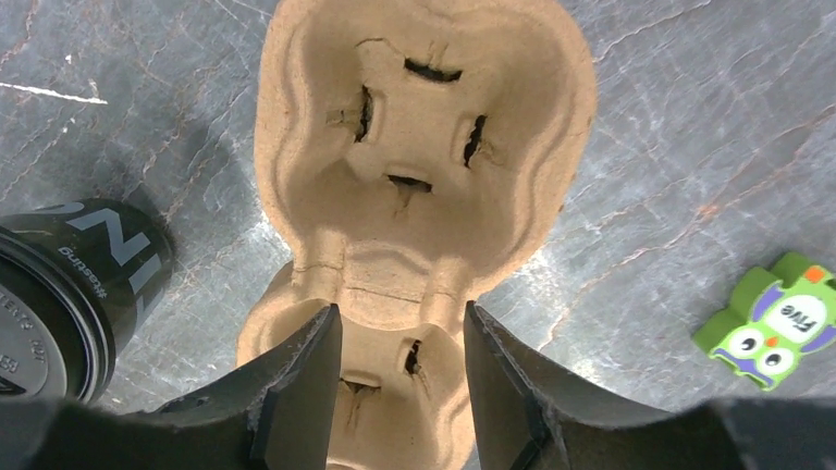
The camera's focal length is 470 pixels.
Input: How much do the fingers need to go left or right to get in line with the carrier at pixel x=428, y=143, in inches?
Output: 0.4 inches right to line up with the carrier at pixel x=428, y=143.
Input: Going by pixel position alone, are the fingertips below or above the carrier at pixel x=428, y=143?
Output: In the image, the fingertips are below the carrier at pixel x=428, y=143.
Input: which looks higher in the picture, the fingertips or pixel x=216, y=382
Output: In the picture, the fingertips appear higher than pixel x=216, y=382.
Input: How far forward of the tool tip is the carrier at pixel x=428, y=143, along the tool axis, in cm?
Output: Approx. 8.4 centimetres.
